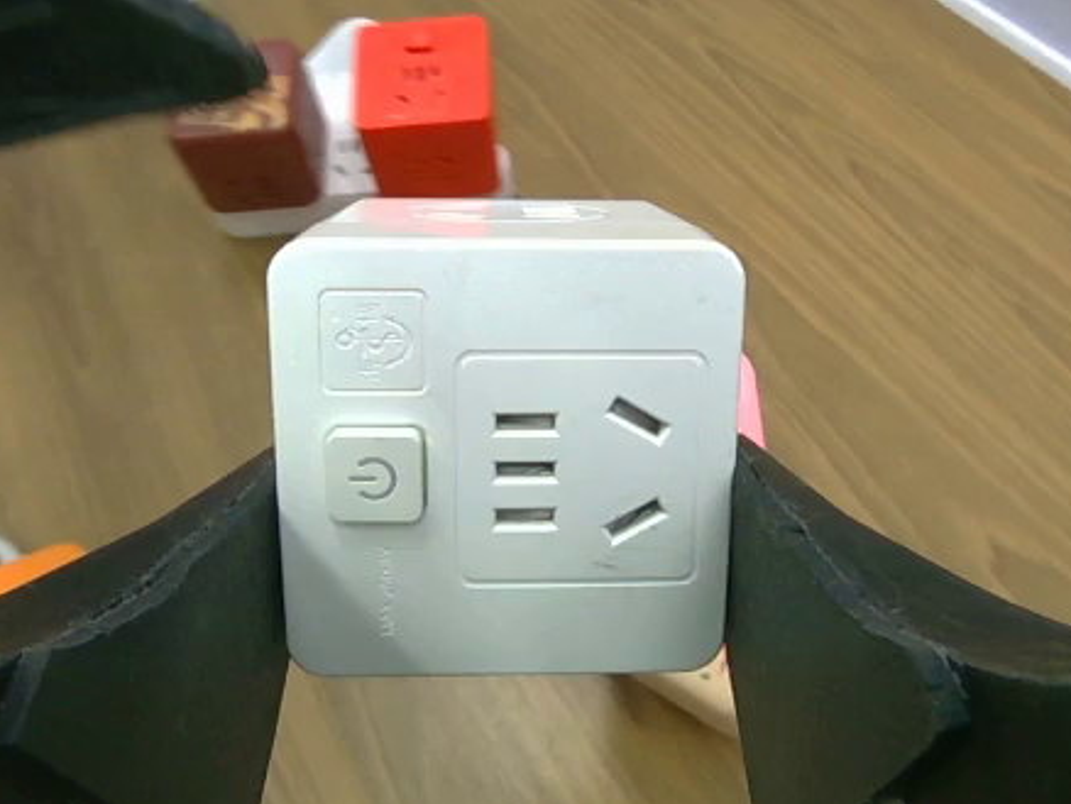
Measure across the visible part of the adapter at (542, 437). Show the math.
Real span ≈ 5.7 cm
Endpoints: (277, 437), (734, 437)
Apparent span = 734 - 277 = 457 px
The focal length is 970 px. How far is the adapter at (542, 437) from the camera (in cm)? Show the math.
Depth = focal length × real span / apparent span = 970 × 5.7 / 457 = 12.1 cm
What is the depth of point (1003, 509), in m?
0.37
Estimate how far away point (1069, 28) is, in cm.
53.6
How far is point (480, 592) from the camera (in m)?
0.12
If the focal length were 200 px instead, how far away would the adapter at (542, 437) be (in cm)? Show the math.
Depth = focal length × real span / apparent span = 200 × 5.7 / 457 = 2.5 cm
